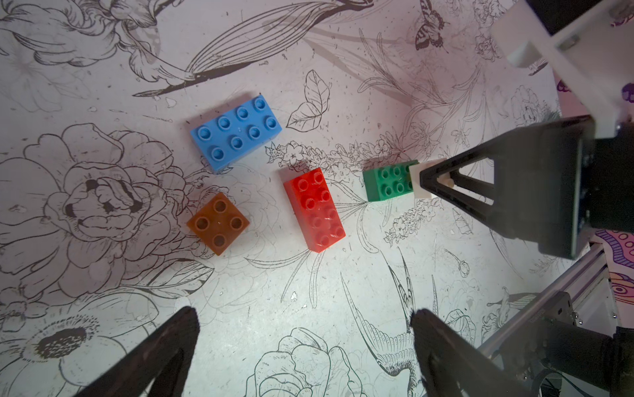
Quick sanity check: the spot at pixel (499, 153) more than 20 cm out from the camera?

No

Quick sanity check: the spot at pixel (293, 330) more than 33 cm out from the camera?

No

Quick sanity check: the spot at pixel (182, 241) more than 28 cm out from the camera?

No

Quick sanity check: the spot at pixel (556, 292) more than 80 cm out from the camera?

No

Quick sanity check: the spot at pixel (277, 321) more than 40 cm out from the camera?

No

